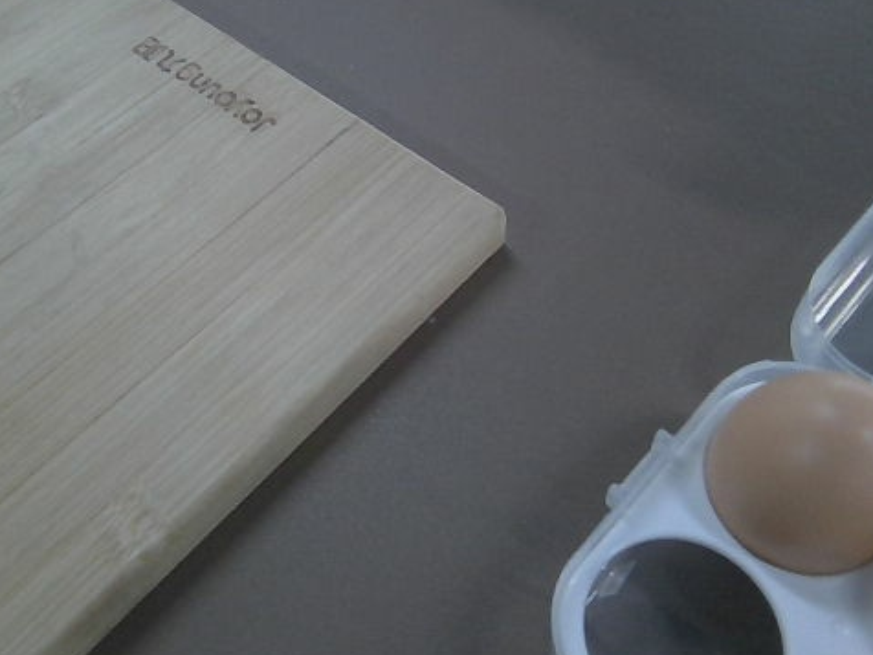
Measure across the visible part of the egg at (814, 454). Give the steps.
Actual size ≈ 4.4 cm
Edge pixels: (814, 371), (814, 573)
Size in the image = 573 - 371 = 202 px
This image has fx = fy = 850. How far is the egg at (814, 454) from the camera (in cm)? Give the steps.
Depth = focal length · actual size / size in the image = 850 · 4.4 / 202 = 18.5 cm
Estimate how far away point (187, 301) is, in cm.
25.5
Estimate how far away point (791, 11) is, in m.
0.33
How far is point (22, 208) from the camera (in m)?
0.28
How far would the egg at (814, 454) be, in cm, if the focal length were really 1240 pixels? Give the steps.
Depth = focal length · actual size / size in the image = 1240 · 4.4 / 202 = 27.0 cm
